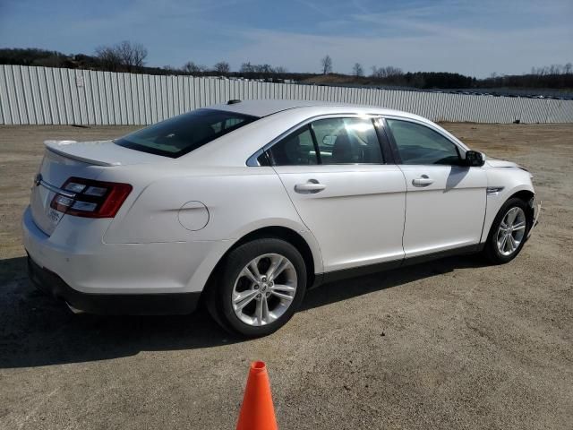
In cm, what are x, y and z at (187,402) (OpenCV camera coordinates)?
(-56, 106, 265)

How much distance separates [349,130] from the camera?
384 cm

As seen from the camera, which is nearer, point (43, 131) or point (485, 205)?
point (485, 205)

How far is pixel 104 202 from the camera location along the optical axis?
8.94 feet

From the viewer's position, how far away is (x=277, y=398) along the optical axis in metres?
2.73

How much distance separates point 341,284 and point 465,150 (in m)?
1.78

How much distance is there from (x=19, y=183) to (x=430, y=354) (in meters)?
7.43

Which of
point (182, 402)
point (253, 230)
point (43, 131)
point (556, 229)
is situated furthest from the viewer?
point (43, 131)

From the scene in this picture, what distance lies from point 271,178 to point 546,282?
3.25 m

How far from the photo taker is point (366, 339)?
3.45 meters

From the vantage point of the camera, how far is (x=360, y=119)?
3.93 meters

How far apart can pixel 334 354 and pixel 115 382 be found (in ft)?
4.65

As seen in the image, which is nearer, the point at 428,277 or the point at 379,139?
the point at 379,139

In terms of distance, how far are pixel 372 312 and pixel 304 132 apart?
159 centimetres

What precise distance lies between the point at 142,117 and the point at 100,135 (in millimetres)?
5190

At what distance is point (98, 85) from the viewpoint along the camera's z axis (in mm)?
19859

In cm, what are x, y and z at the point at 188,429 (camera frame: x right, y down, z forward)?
(-51, 111, 243)

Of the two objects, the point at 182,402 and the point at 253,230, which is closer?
the point at 182,402

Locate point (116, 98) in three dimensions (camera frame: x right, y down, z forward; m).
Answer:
(-7.38, -5.05, 20.41)

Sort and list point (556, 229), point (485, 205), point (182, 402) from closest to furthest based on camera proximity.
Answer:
1. point (182, 402)
2. point (485, 205)
3. point (556, 229)

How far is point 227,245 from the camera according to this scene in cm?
302

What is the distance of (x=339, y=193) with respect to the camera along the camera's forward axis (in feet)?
11.6

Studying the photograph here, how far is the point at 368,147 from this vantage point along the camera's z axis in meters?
3.91
